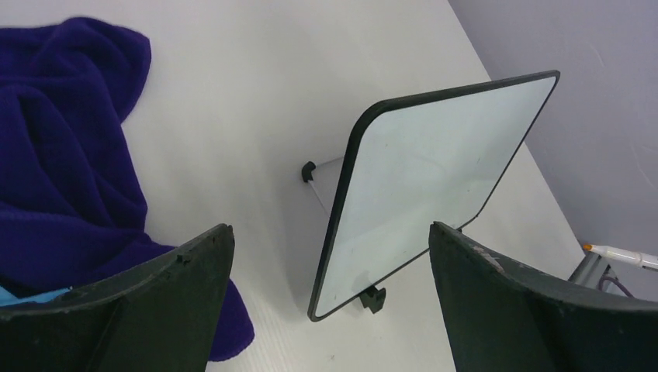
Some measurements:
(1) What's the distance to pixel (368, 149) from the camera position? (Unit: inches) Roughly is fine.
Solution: 8 in
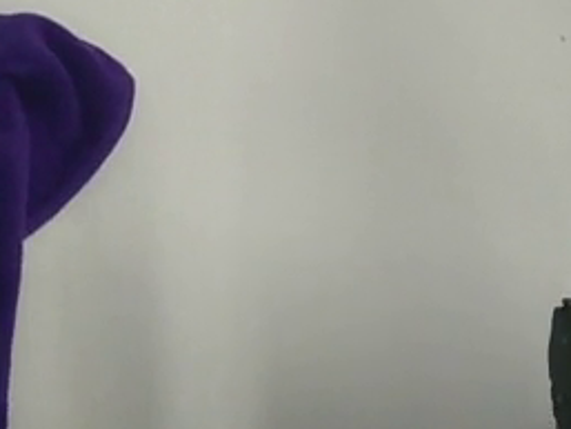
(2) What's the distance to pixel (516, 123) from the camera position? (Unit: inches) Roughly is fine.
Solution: 24 in
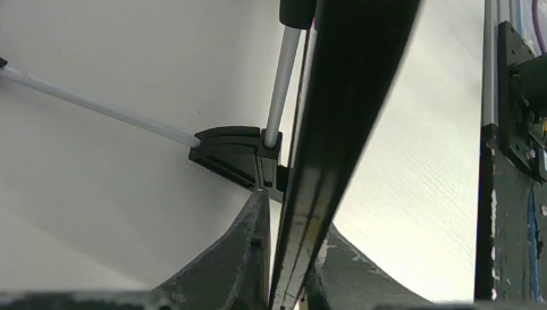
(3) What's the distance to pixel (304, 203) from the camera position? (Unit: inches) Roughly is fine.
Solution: 3 in
